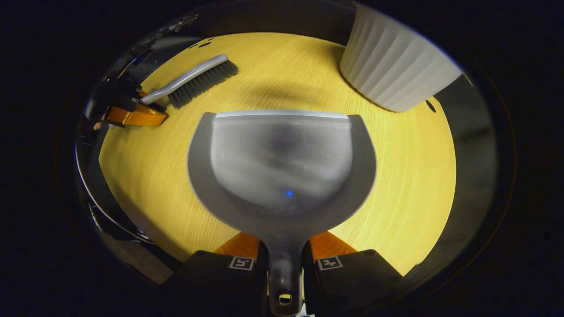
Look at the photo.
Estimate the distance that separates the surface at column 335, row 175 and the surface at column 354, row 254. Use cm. Straight line: 10.7 centimetres.
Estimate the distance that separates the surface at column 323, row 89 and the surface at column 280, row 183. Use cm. Straight line: 16.7 centimetres.
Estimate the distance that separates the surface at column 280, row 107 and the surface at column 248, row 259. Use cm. Straight line: 18.7 centimetres.
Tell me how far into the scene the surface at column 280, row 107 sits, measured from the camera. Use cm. Approximately 17.5 centimetres.
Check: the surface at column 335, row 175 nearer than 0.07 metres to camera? no
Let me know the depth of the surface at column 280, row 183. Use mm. The camera is 156 millimetres from the surface at column 280, row 183.
